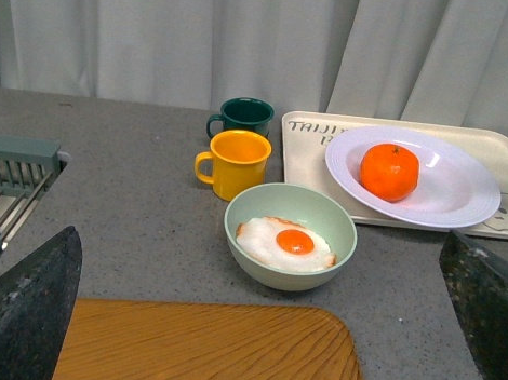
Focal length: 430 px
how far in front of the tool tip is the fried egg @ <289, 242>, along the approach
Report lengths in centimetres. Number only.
27.4
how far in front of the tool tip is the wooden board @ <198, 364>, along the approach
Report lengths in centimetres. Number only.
14.1
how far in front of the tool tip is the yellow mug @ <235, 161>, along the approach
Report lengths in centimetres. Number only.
36.4
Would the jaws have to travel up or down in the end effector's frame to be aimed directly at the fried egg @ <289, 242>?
down
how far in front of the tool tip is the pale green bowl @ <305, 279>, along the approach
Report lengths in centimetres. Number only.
20.7
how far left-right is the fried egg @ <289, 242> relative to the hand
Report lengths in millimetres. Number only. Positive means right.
+65
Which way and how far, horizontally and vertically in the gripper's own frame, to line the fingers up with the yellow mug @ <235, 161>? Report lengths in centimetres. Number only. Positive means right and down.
+1.1, +18.5
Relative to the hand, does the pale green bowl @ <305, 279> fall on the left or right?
right
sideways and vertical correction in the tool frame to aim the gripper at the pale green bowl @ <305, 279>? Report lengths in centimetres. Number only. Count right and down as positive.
+6.9, +21.9
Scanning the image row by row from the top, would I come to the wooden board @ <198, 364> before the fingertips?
no
